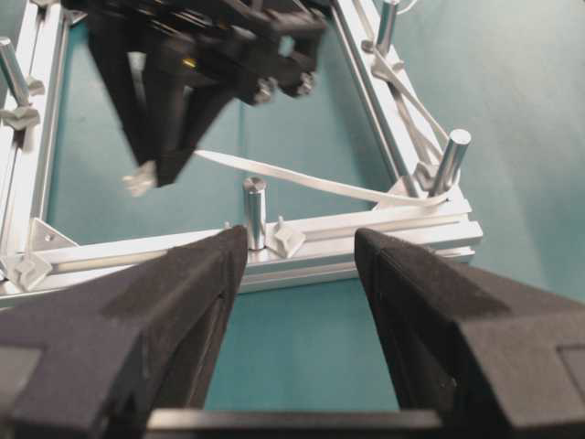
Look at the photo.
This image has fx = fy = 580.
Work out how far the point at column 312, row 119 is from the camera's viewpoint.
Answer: 0.464m
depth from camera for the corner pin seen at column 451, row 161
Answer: 0.346m
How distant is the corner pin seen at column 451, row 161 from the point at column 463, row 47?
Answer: 0.230m
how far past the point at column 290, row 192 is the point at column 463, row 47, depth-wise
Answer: 0.116m
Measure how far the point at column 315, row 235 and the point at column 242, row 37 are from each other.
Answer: 0.158m
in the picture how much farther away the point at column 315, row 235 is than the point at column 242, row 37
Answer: 0.131m
